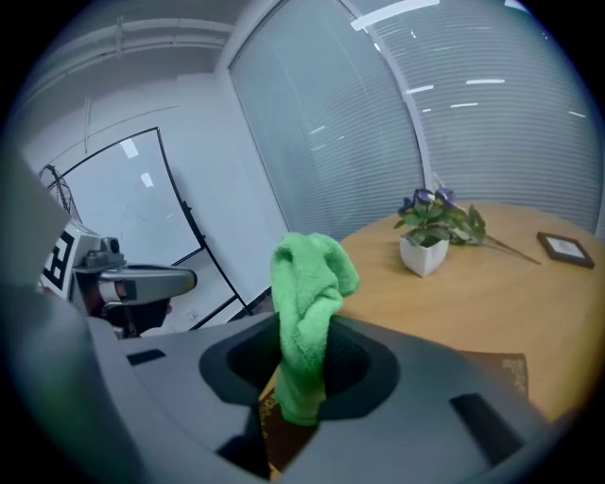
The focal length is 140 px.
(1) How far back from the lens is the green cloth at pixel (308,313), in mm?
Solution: ~89 mm.
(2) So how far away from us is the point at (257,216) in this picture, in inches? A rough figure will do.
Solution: ~53 in.
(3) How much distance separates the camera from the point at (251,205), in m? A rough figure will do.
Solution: ~1.31 m.
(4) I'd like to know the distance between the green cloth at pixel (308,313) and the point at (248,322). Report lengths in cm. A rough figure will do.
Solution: ~4 cm.
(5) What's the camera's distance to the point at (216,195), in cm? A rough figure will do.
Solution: ~109 cm.
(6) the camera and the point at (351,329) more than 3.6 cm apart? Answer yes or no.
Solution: Yes.
